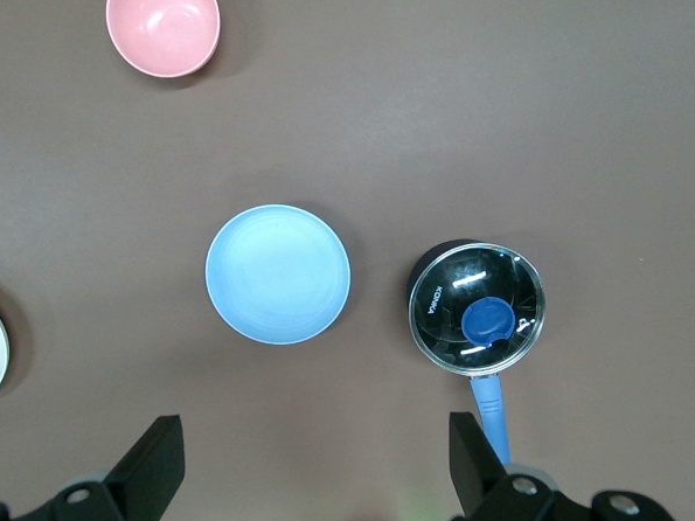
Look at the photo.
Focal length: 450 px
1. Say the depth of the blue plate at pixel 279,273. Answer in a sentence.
The z-distance from the camera to the blue plate at pixel 279,273 is 64.6 cm.
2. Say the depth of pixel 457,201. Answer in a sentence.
The z-distance from the camera to pixel 457,201 is 62.6 cm.
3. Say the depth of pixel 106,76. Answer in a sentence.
The z-distance from the camera to pixel 106,76 is 60.0 cm.
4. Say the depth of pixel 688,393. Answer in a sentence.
The z-distance from the camera to pixel 688,393 is 67.2 cm.
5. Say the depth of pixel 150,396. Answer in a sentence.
The z-distance from the camera to pixel 150,396 is 68.1 cm.
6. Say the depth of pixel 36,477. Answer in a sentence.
The z-distance from the camera to pixel 36,477 is 70.9 cm.
